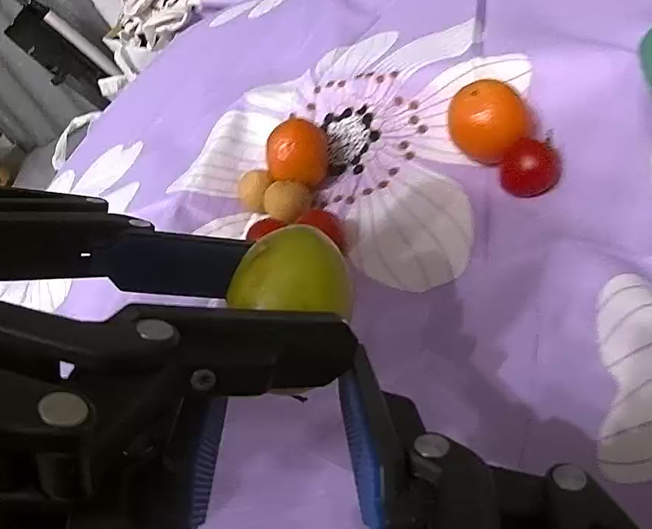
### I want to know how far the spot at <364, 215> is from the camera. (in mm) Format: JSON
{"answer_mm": 255}

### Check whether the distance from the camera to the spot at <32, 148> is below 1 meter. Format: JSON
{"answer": false}

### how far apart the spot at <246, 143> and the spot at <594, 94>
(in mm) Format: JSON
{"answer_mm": 231}

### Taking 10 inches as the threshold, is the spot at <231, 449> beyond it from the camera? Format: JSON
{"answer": false}

